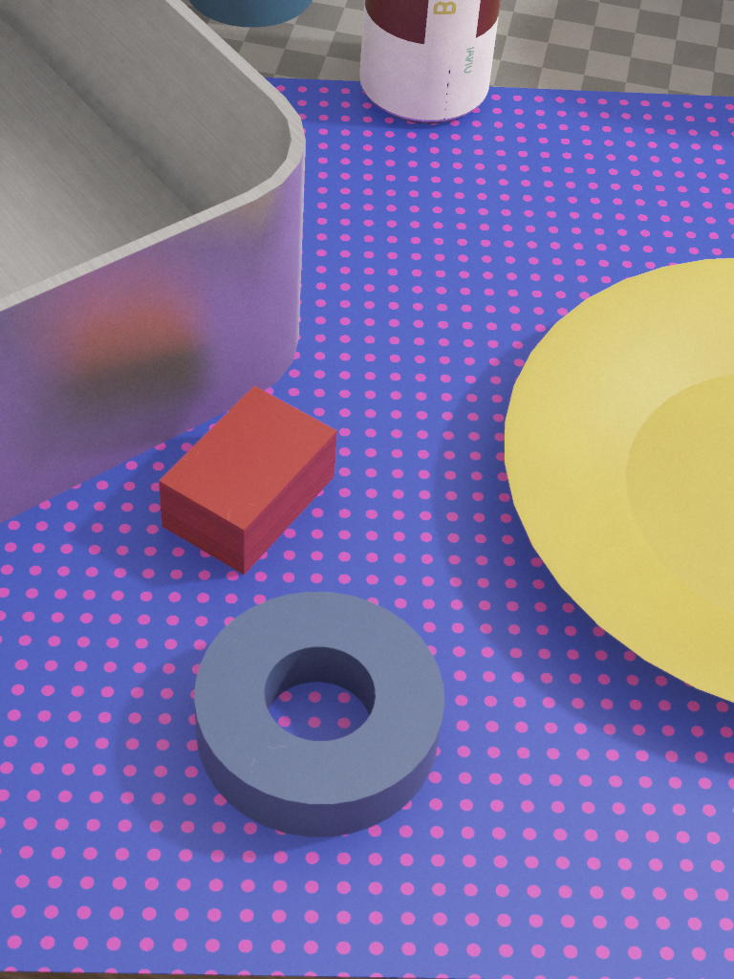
Say how far the block at pixel <248, 479> is from point <395, 147>.
A: 20.0 cm
B: 91.2 cm
C: 42.7 cm
A: 20.0 cm
depth of the block at pixel <248, 479>
A: 53.2 cm
B: 114.5 cm
A: 53.2 cm
Along the viewing direction, how far away is point <239, 599>?
A: 94.7 cm
B: 53.0 cm
B: 53.0 cm
Checking: how far is point <582, 563> from my camera right now?
A: 97.0 cm
B: 28.6 cm
C: 15.6 cm
D: 52.7 cm
D: 52.7 cm
Point <582, 563> is how far from point <239, 599>?
A: 10.7 cm
B: 5.3 cm
A: 10.7 cm
How far off is point <395, 147> from whoever took this picture?
A: 119.2 cm
B: 67.4 cm
C: 372.9 cm
D: 210.8 cm
B: 67.4 cm
